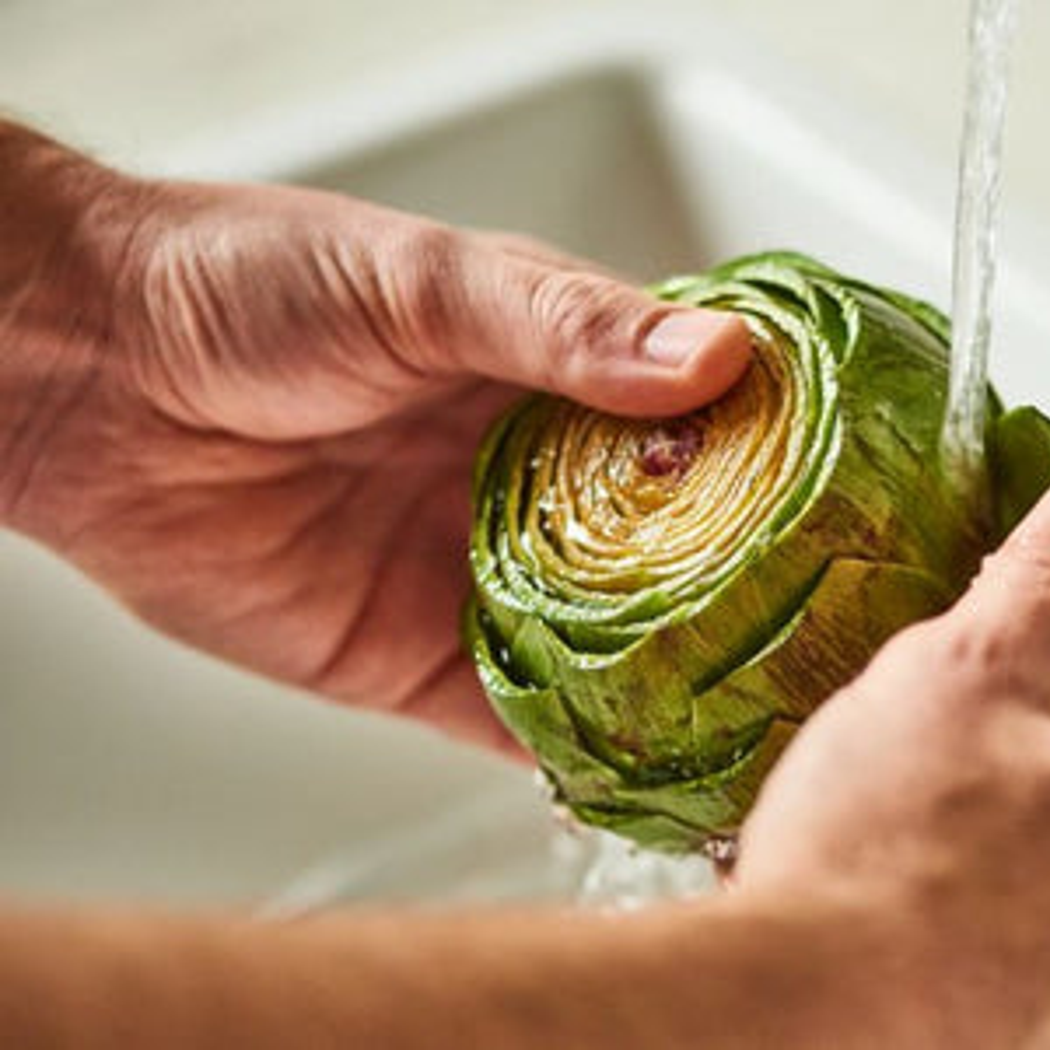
How far into the scene is the artichoke at (726, 547), counting from the camera?
[A] 3.877 m
[B] 1.184 m
[C] 2.142 m
[D] 0.654 m
D

Give the depth of the point at (138, 215) relative to the camera.
[A] 0.371 m
[B] 0.082 m
[C] 0.791 m
[D] 0.174 m
C

distance the artichoke at (726, 547) and the point at (806, 453)
[A] 0.036 m
[B] 0.021 m
B

What's the distance from my viewpoint to the point at (281, 407)?
[A] 0.793 m
[B] 3.162 m
[C] 6.317 m
[D] 1.583 m
A

Range to the point at (806, 453)?
[A] 0.657 m
[B] 0.328 m
A

Could you tell me how far apart the point at (138, 215) and the point at (232, 729) really are?
[A] 0.053 m
[B] 0.112 m
[C] 0.164 m
[D] 0.077 m
C

